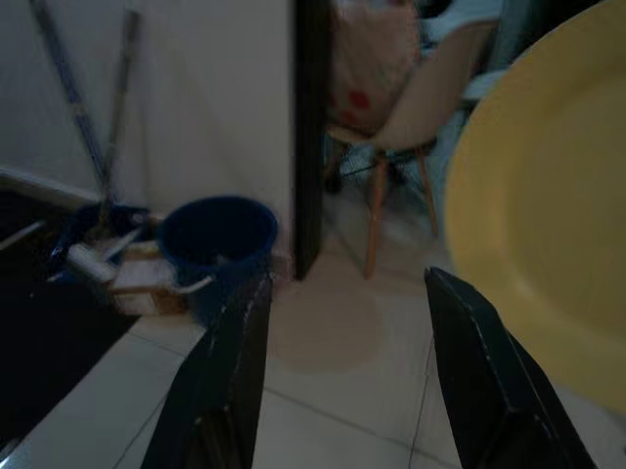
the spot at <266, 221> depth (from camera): 39.7 inches.
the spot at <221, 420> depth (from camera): 2.6 inches.
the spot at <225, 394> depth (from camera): 2.7 inches.
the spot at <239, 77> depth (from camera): 34.7 inches.
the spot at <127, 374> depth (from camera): 36.1 inches.
